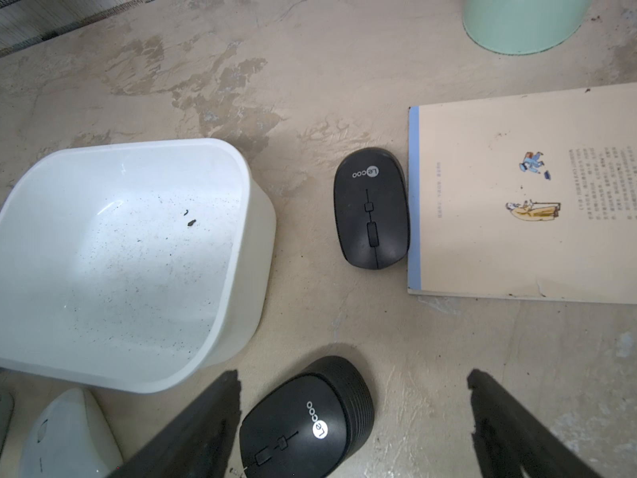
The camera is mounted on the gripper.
What advance is still needed to bring the fingertips level with the mint-green pencil cup at (514, 27)?
1: 219 mm
2: 118 mm
1
Would you say the black mouse at (370, 191) is left or right of the gripper?
1: left
2: right
2
Camera view: the mint-green pencil cup at (514, 27) left or right of the gripper?
1: right
2: left
1
How far should I advance the hand so its fingertips are level with the black mouse at (370, 191)?
1: 136 mm
2: 71 mm
1
